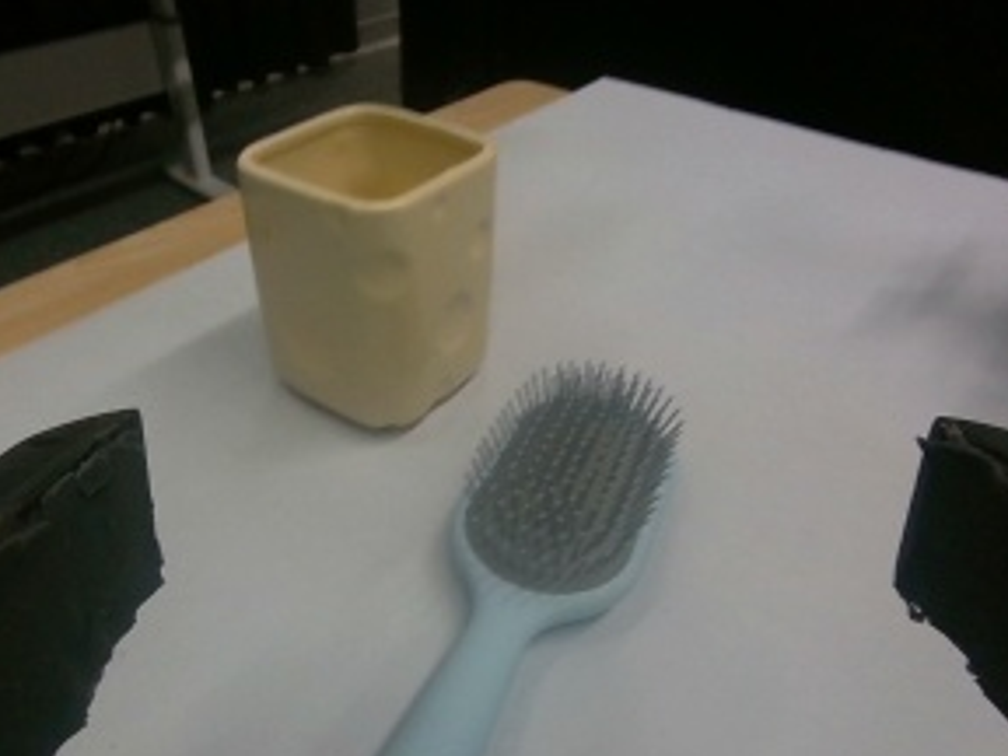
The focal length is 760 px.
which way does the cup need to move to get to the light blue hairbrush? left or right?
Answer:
right
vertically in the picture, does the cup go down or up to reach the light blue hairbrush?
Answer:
down
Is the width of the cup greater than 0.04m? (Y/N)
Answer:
Y
